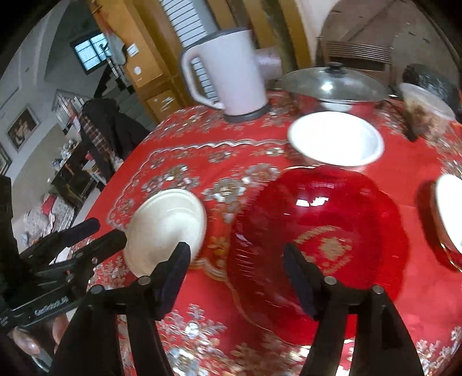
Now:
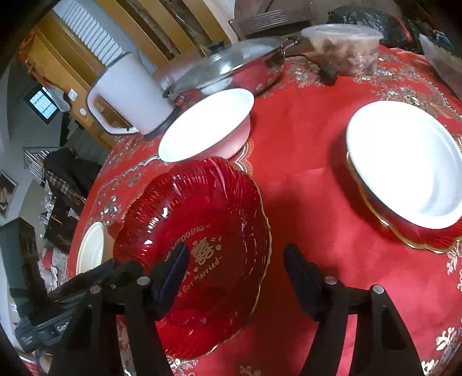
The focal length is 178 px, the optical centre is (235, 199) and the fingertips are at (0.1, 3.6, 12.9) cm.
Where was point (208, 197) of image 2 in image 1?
[351, 206]
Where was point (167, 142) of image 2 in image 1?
[298, 136]
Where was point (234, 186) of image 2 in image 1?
[384, 205]
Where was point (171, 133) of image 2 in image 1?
[300, 131]
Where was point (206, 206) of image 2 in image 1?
[344, 212]
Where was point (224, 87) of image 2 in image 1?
[344, 110]
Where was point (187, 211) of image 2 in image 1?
[323, 211]
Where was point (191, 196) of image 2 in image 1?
[336, 199]
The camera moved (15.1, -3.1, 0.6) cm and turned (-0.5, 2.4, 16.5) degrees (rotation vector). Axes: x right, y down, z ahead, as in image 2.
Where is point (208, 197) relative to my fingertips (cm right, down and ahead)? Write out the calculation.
Same point in image 1: (351, 206)
Lens distortion: too large to triangulate
Depth by eye ≈ 17.8 cm
Right of the camera = (x − centre x) × depth / focal length = (208 − 235) × 17.8 / 178 = -2.7 cm
Down from the camera = (y − centre y) × depth / focal length = (197 − 199) × 17.8 / 178 = -0.2 cm
Offset = (right, down, depth) − fingertips = (-2.7, -0.2, 17.8) − (0.1, 3.6, 12.9) = (-2.8, -3.8, 4.9) cm
Between the fingers? no
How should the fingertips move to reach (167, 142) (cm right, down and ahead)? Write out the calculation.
Same point in image 1: (298, 136)
Lens distortion: too large to triangulate
Depth by eye ≈ 23.5 cm
Right of the camera ≈ -9.9 cm
Down from the camera ≈ -8.2 cm
Offset = (right, down, depth) − fingertips = (-9.9, -8.2, 23.5) − (0.1, 3.6, 12.9) = (-10.0, -11.8, 10.6) cm
Between the fingers? no
